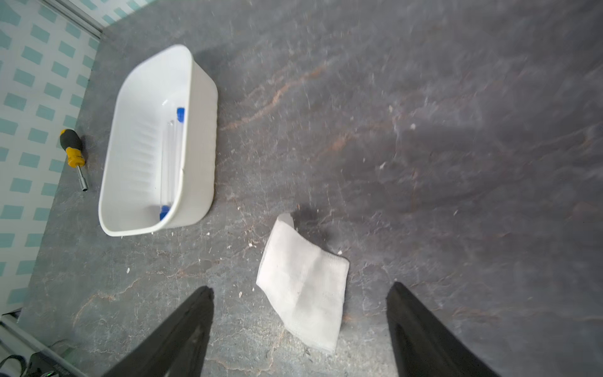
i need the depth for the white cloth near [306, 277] Approximately 21.5 cm.
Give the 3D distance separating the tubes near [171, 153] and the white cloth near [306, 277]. 29.8 cm or so.
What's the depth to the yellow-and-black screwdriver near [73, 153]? It's about 46.7 cm away.
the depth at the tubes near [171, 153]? 35.8 cm or so.
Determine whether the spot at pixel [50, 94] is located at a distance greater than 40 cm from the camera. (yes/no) yes
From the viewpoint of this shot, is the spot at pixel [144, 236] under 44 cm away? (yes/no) yes
